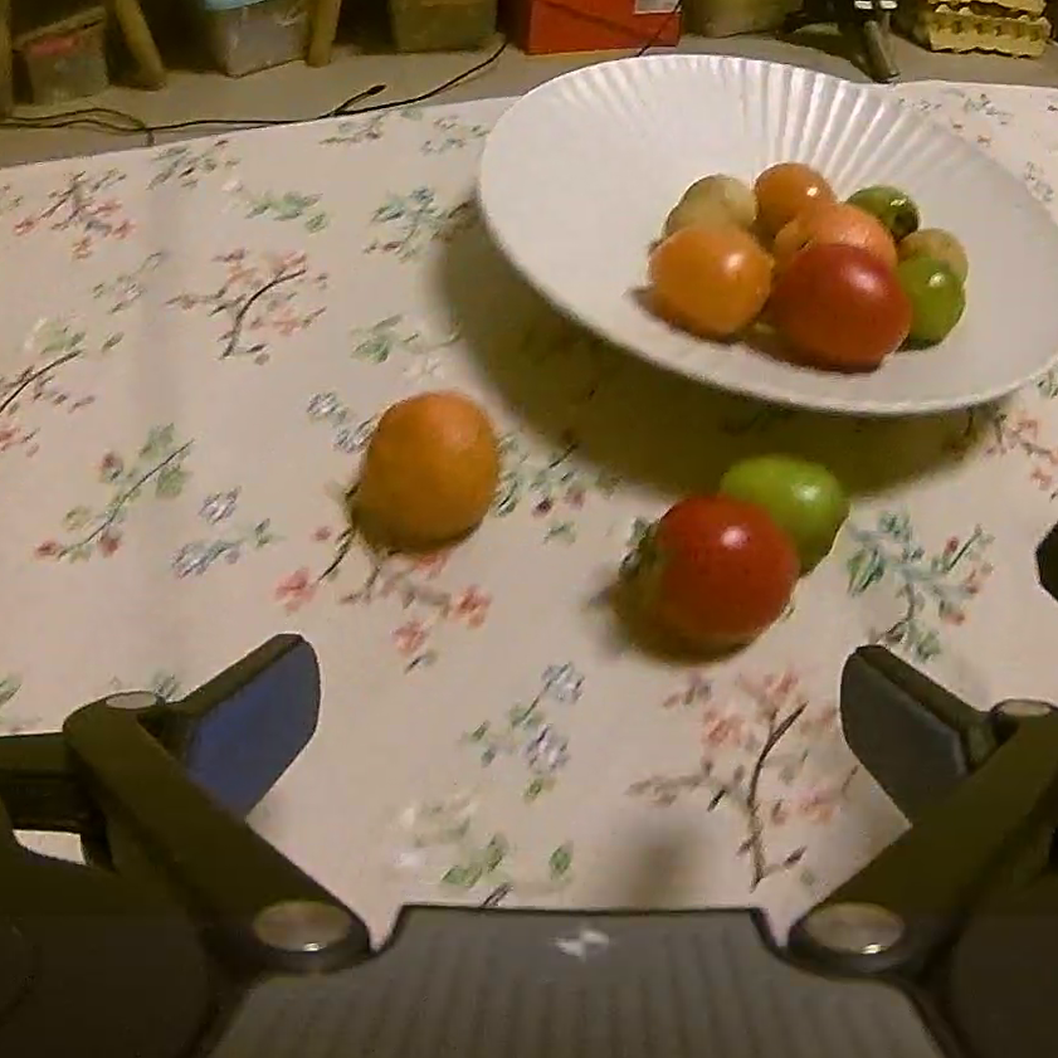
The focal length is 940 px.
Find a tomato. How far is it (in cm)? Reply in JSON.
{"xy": [710, 574], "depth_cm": 21.3}
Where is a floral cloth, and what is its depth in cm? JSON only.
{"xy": [32, 437], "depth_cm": 25.1}
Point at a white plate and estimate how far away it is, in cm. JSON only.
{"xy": [591, 159], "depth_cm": 33.4}
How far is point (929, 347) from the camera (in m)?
0.281
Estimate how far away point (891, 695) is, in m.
0.117
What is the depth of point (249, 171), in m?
0.350
